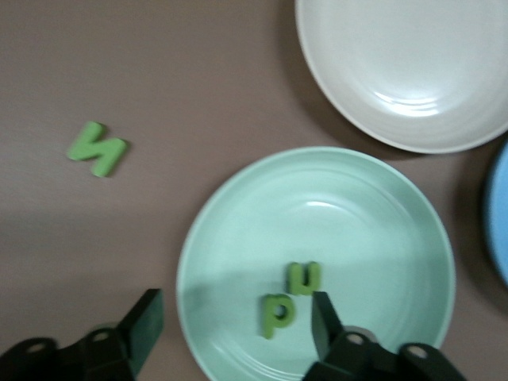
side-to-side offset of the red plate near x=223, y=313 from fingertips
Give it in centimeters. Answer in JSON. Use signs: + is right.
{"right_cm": null}

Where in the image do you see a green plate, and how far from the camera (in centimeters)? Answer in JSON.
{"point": [373, 198], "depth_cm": 23.5}

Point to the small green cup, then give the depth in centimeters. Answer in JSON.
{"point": null, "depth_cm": null}

